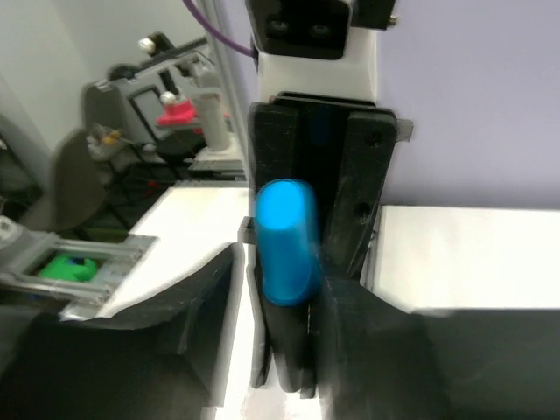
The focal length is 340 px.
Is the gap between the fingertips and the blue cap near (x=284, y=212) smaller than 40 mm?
No

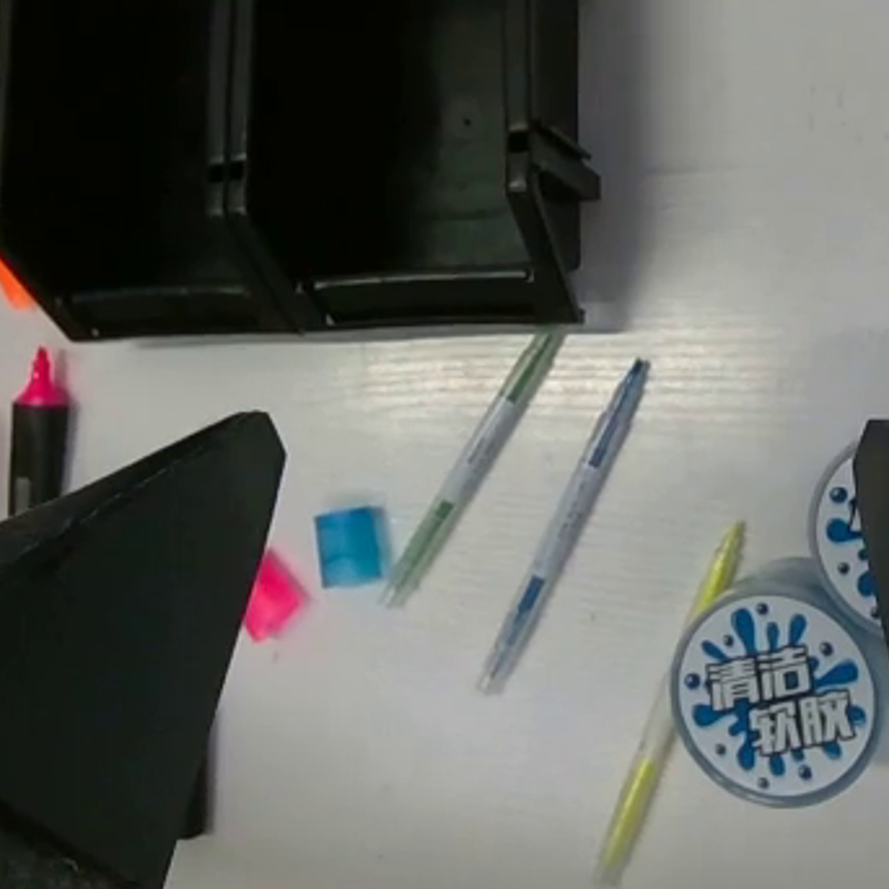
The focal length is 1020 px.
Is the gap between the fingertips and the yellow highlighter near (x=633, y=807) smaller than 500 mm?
Yes

